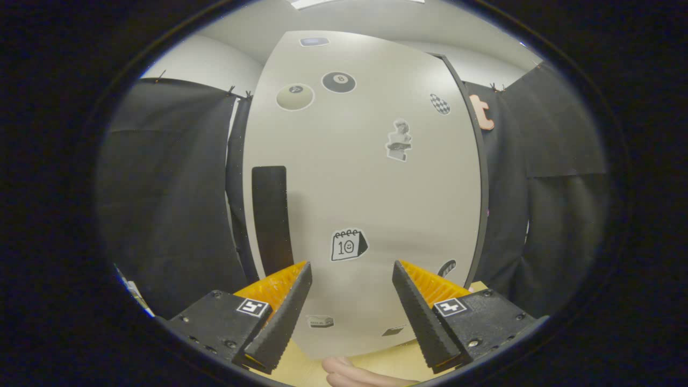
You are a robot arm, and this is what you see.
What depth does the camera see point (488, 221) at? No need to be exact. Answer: 765 mm
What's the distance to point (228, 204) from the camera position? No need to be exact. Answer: 827 mm
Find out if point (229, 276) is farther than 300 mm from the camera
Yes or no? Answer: yes
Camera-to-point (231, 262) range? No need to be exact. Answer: 780 mm
